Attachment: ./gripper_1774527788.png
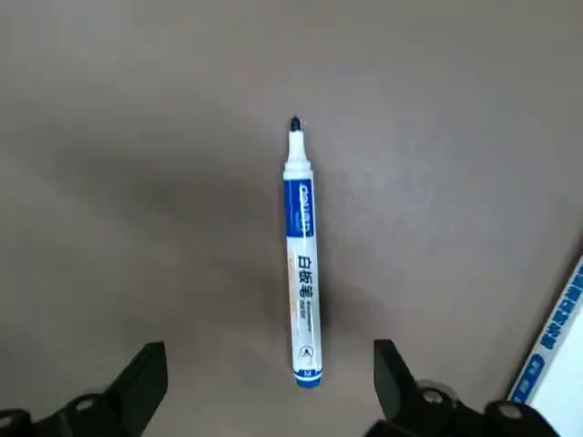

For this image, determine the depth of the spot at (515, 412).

~8.6 centimetres

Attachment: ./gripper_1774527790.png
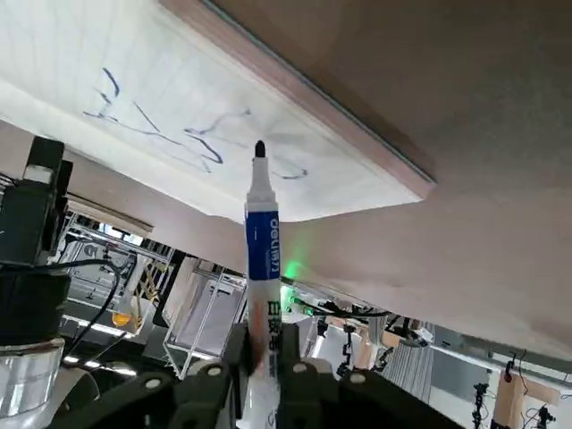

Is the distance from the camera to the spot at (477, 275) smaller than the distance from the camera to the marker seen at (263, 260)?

No

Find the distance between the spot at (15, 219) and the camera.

~25.3 centimetres

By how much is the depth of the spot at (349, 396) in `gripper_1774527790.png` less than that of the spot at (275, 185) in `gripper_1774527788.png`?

8.2 centimetres

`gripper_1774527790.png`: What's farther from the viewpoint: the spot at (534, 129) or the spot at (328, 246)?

The spot at (328, 246)

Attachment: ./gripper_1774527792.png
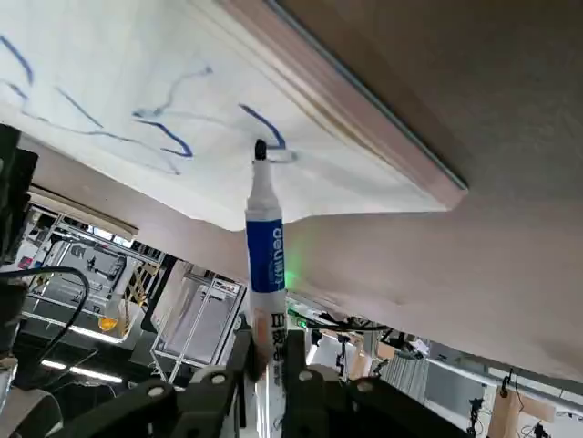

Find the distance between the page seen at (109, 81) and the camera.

~12.5 centimetres

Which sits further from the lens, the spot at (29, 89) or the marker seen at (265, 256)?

The spot at (29, 89)

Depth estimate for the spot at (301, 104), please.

~9.9 centimetres

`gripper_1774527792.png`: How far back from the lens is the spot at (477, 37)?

~7.2 centimetres

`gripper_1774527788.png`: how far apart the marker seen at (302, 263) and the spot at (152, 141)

~9.7 centimetres

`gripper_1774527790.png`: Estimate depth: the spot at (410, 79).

~10.4 centimetres

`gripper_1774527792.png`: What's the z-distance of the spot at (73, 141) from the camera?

~22.1 centimetres

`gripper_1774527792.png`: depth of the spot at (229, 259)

~69.4 centimetres

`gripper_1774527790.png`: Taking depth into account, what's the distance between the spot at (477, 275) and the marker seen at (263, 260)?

~22.5 centimetres

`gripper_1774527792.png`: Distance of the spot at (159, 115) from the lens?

~13.6 centimetres

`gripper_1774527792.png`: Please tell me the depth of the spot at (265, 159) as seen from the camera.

~12.8 centimetres

